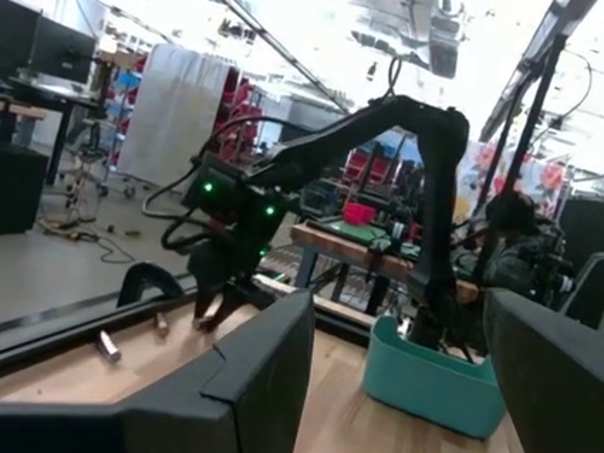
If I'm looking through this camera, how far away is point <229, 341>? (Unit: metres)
About 0.079 m.
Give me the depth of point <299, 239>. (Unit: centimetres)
186.9 cm, roughly.
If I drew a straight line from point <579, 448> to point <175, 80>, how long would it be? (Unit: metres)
They're about 5.249 m apart.
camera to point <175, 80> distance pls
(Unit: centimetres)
It's 491.2 cm away.
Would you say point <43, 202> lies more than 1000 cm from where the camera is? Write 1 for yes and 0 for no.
0
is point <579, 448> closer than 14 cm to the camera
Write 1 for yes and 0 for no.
1
